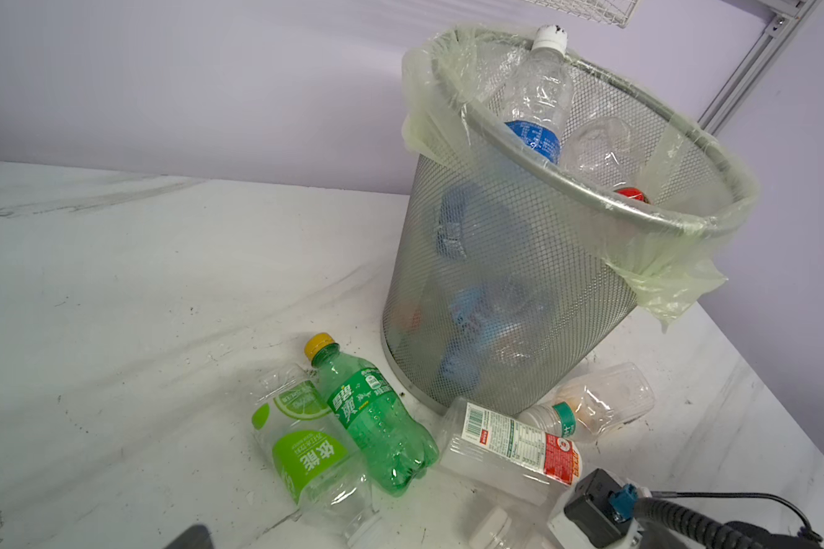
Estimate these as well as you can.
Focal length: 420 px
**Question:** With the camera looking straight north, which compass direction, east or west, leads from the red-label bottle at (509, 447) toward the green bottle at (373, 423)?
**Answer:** west

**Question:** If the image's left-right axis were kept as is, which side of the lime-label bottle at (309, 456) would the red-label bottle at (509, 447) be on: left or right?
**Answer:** right

